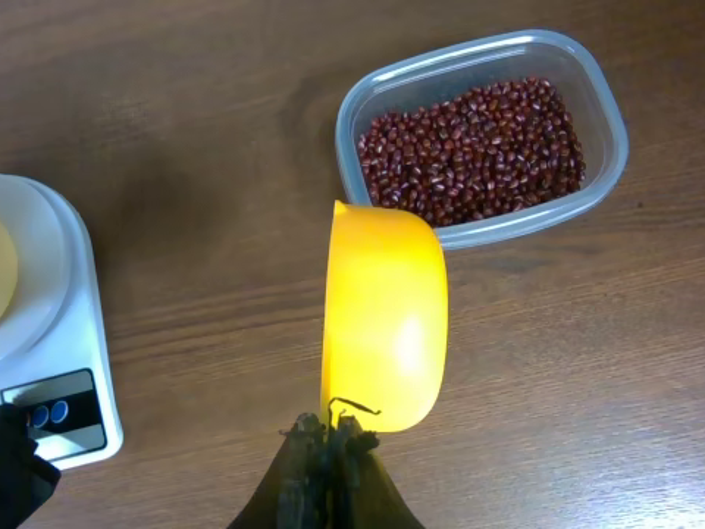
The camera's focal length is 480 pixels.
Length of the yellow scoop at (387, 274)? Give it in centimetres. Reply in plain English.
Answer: Looks like 5.0 centimeters.
